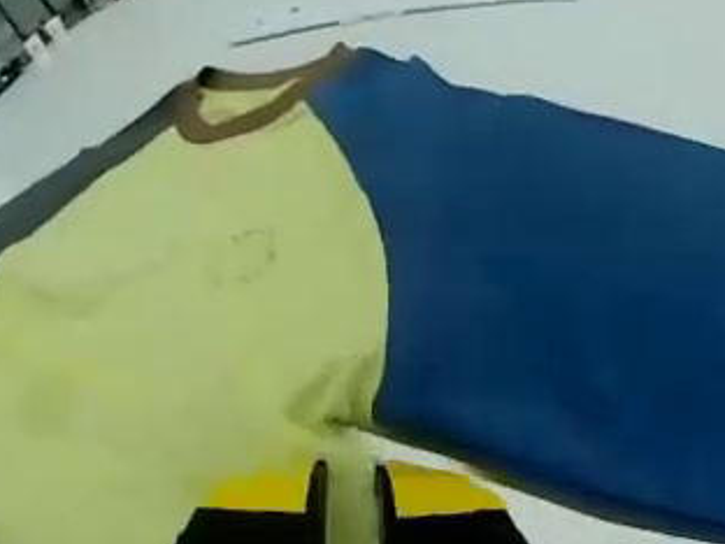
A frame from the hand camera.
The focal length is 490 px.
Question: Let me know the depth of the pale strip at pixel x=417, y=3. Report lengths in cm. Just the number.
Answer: 29.6

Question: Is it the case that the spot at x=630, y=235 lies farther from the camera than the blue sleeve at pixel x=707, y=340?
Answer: Yes.

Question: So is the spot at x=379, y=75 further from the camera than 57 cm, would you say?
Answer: No.

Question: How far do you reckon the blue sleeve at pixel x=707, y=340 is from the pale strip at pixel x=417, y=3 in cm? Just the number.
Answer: 28.1

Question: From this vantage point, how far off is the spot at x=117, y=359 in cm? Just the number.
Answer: 19.0

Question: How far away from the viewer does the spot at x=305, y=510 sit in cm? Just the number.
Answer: 8.7

